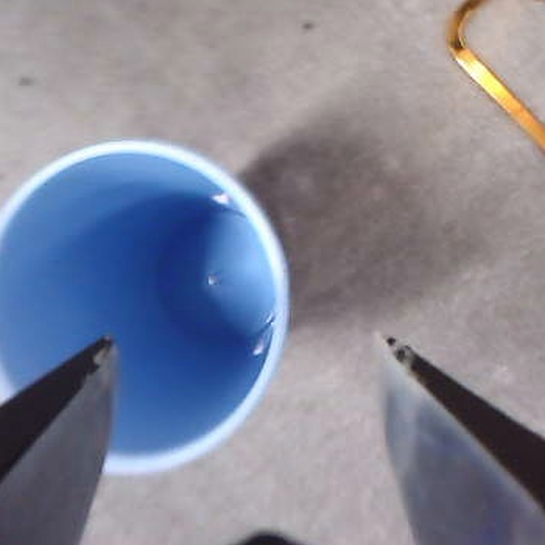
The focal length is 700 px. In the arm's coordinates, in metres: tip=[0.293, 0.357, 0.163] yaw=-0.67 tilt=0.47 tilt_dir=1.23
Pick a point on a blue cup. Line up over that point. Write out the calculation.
Blue cup: pixel (133, 242)
Going straight down, the gripper lands at: (284, 335)
Offset right in the image ≈ -0.065 m
Offset up in the image ≈ 0.027 m
Image right, in the arm's axes = (cos(yaw), sin(yaw)) = (cos(-0.67), sin(-0.67)) = (0.784, -0.621)
Image up, in the arm's axes = (-sin(yaw), cos(yaw)) = (0.621, 0.784)
Move = offset right × image right + offset up × image up = -0.065 × (0.784, -0.621) + 0.027 × (0.621, 0.784) = (-0.034, 0.062) m
Target = tip + move = (0.293, 0.357) + (-0.034, 0.062) = (0.259, 0.419) m
Distance to move = √((-0.034)² + 0.062²) = 0.071 m
Lined up before the move (within 0.02 m)? 0.071 ≥ 0.02, so no
